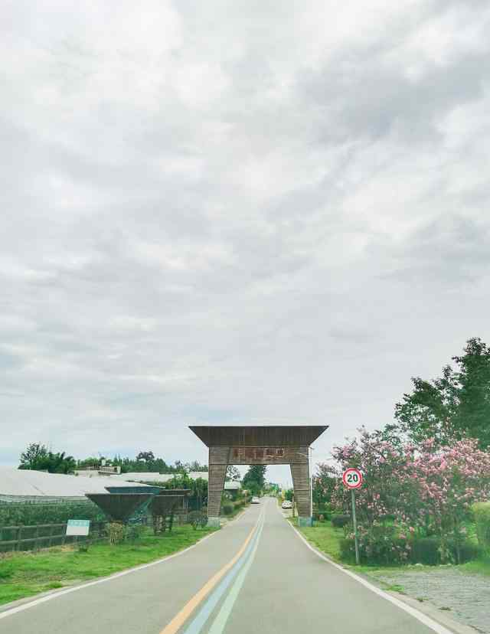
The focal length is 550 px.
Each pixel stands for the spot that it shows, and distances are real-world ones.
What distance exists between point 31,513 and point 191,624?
19.4m

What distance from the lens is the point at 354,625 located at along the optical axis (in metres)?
7.52

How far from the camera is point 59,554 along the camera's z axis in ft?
66.8

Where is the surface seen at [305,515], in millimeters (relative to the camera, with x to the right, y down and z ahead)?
(5221, 17042, 47312)

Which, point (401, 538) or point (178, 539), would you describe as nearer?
point (401, 538)

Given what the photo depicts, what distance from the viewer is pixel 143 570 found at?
15.8 meters

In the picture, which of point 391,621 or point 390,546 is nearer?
point 391,621

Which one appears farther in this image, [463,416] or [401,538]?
[463,416]

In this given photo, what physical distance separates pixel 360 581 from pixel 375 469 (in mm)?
6808

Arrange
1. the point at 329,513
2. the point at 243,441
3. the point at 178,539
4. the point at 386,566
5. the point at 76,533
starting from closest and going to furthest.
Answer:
the point at 386,566 < the point at 76,533 < the point at 178,539 < the point at 243,441 < the point at 329,513

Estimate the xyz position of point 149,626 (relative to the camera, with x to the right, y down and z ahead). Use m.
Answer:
(-1.27, 4.12, 7.34)

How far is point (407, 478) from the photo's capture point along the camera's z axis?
19172 mm

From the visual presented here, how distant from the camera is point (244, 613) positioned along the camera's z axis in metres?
8.41

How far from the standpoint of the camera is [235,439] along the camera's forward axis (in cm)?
4753

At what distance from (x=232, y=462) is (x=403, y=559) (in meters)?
31.4

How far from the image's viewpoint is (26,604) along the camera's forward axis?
9031mm

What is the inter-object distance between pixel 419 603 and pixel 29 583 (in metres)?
8.74

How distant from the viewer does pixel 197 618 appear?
796cm

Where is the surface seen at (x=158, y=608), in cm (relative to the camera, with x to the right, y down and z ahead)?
(-139, 465, 880)

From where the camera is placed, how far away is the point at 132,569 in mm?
16094

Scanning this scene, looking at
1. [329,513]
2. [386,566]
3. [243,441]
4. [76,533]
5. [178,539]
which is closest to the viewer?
[386,566]

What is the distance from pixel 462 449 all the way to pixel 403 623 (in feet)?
56.6

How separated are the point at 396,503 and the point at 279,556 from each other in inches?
211
